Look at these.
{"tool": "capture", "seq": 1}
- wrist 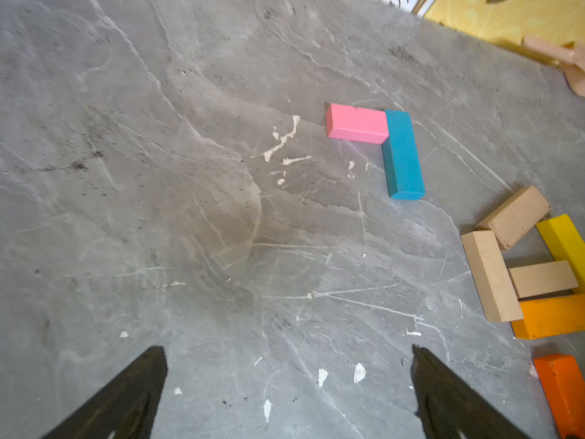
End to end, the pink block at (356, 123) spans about 64 millimeters.
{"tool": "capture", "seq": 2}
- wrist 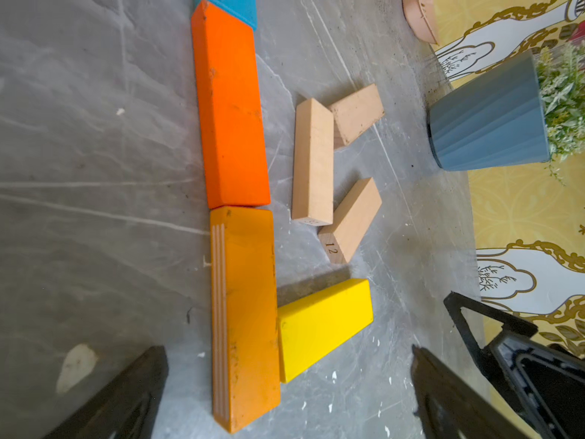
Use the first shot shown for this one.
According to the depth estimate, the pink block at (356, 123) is 248 millimeters from the camera.
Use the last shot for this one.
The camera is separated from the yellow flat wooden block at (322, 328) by 145 millimeters.
